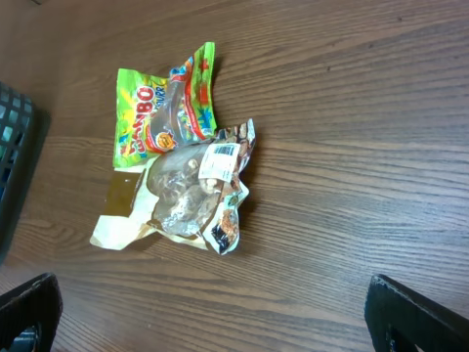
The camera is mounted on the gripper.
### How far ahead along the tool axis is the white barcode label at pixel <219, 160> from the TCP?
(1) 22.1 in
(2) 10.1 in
2

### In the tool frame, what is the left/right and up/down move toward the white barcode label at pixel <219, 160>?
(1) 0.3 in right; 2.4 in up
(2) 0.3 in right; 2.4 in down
2

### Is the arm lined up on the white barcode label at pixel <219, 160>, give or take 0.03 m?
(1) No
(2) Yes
1

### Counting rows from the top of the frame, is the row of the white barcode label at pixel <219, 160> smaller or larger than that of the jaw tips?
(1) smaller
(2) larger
1

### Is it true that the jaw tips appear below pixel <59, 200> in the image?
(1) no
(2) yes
2

